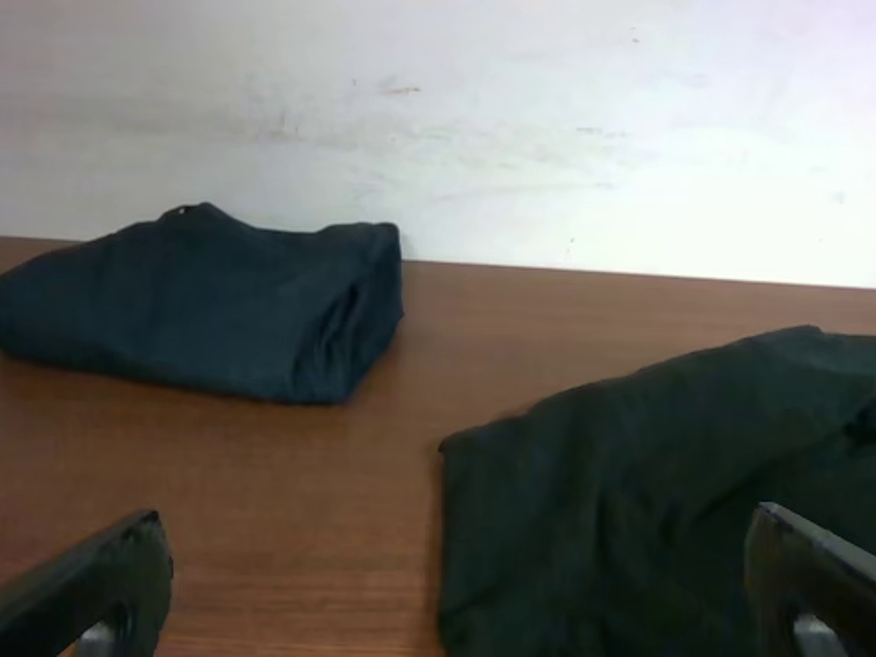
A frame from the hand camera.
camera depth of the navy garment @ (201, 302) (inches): 16.6
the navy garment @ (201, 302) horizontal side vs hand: left
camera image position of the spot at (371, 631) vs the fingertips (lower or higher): lower
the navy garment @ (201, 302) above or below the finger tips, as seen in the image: above
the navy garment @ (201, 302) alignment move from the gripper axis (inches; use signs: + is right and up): -7.3, -3.8
